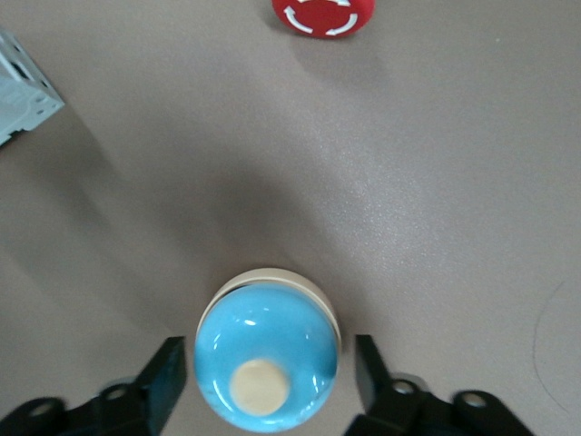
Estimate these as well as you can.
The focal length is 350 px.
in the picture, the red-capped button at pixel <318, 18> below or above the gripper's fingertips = above
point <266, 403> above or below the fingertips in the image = below
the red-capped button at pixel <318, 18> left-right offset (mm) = right by 21
